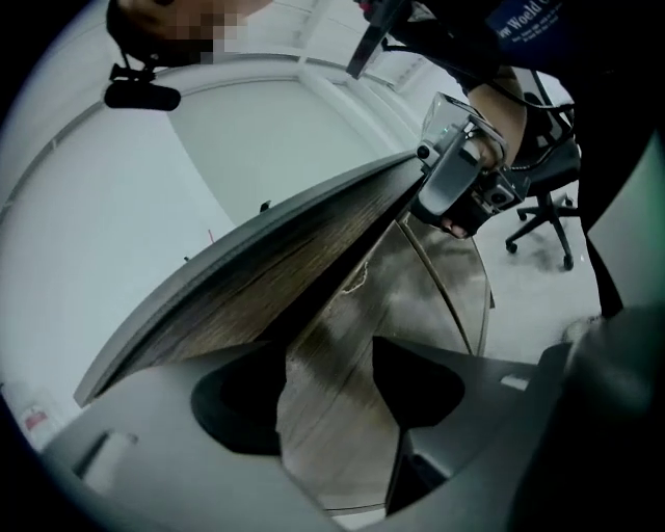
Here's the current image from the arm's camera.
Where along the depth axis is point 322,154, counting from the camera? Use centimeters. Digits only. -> 109.6
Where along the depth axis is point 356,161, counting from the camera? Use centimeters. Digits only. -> 126.6
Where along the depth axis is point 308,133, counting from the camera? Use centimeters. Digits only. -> 108.1
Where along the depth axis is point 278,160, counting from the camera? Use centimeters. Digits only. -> 90.3
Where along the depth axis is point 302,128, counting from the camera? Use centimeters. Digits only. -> 106.9
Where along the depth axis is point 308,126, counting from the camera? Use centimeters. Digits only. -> 110.4
